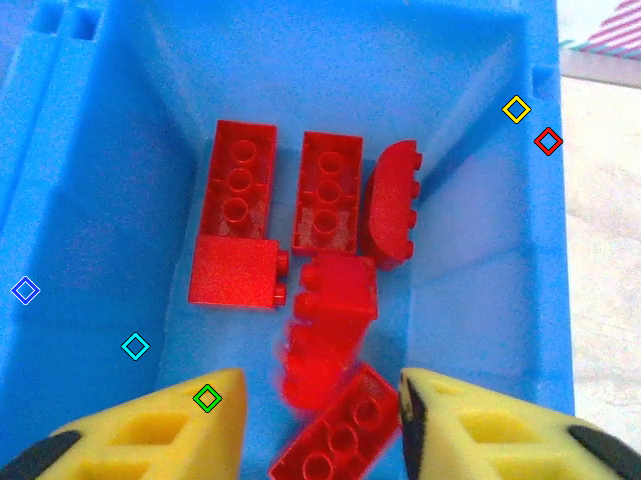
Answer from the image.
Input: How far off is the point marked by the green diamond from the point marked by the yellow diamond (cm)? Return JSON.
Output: {"estimate_cm": 12.9}
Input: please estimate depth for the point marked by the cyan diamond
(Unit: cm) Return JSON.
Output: {"estimate_cm": 17.1}
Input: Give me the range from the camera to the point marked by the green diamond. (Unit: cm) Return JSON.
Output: {"estimate_cm": 7.5}
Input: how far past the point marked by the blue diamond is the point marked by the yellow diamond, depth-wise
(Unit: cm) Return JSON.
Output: {"estimate_cm": 3.0}
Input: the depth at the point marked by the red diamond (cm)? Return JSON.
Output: {"estimate_cm": 12.4}
